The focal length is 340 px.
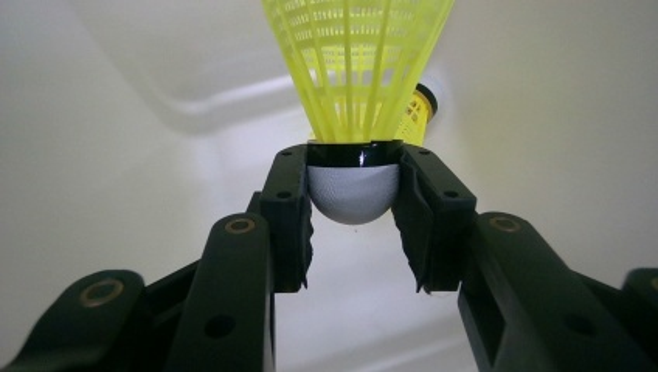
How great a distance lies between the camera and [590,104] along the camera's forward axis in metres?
0.23

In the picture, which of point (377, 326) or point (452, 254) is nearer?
point (452, 254)

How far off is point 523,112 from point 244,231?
219 millimetres

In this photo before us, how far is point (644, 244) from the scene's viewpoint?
0.22m

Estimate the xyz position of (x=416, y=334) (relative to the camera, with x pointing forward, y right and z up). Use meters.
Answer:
(0.206, 0.054, -0.091)

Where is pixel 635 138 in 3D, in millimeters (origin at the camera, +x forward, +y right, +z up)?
(225, 206, 32)

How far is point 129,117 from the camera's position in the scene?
20.8 cm

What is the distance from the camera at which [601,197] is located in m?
0.22

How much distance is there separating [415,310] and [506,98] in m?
0.15

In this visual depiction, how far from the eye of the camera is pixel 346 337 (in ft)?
0.67

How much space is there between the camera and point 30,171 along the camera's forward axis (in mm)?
205

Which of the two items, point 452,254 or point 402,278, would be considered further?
point 402,278

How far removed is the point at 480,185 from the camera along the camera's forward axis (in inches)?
8.59

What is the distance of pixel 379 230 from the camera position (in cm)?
20.9

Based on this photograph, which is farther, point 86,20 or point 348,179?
point 86,20

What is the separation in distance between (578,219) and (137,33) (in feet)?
1.00

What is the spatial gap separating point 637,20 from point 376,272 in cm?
24.8

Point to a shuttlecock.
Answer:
(357, 86)
